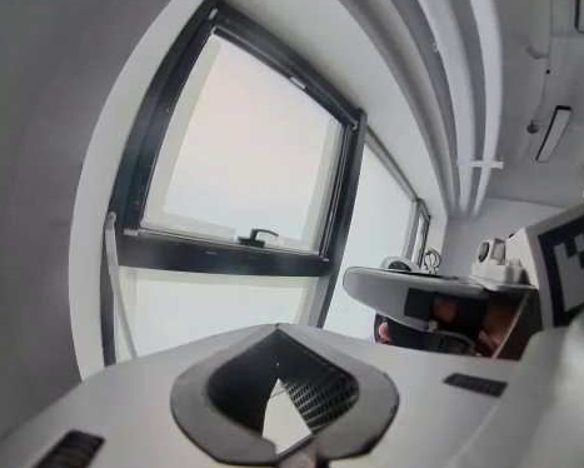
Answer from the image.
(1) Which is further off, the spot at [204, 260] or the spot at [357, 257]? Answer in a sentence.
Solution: Of the spot at [204, 260] and the spot at [357, 257], the camera is farther from the spot at [357, 257].
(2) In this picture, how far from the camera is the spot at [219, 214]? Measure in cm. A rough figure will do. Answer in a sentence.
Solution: The spot at [219, 214] sits 60 centimetres from the camera.
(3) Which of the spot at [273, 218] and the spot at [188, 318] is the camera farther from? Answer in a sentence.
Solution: Measured from the camera, the farther of the spot at [273, 218] and the spot at [188, 318] is the spot at [273, 218].
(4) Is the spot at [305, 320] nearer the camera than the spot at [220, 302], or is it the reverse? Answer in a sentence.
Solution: Measured from the camera, the closer of the spot at [305, 320] and the spot at [220, 302] is the spot at [220, 302].
